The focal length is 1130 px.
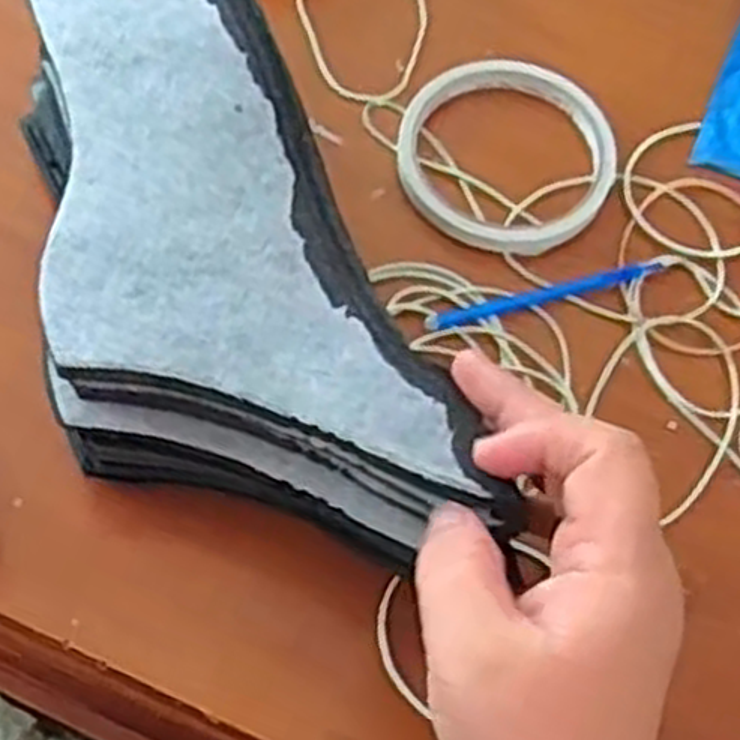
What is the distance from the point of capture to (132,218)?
363 millimetres

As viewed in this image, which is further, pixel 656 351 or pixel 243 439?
pixel 656 351

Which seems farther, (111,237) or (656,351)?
(656,351)

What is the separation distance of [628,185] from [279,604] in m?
0.228

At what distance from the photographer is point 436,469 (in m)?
0.324

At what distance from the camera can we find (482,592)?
289 mm

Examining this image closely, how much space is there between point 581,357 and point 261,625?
0.531 feet

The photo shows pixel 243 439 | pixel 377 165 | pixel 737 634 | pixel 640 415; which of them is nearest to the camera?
pixel 243 439

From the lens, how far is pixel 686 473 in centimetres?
42.6

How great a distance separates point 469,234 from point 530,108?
0.231 feet

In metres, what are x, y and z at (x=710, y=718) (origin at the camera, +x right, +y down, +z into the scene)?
(0.118, 0.120, 0.382)

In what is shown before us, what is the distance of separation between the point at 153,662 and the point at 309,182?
0.172 m

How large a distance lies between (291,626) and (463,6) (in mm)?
291

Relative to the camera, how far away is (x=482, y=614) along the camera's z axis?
285 millimetres

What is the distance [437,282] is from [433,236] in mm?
23

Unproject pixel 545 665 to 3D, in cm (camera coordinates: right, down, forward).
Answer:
(4.5, 7.5, 28.1)

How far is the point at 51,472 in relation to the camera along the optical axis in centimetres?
41.0

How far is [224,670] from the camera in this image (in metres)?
0.384

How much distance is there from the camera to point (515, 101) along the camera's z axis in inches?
19.65

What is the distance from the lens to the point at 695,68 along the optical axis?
1.683 feet

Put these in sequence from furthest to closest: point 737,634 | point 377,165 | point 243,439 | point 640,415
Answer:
point 377,165 → point 640,415 → point 737,634 → point 243,439

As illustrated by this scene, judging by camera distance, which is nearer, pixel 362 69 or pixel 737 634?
pixel 737 634

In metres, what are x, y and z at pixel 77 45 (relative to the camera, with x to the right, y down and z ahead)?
(-0.098, -0.108, 0.393)
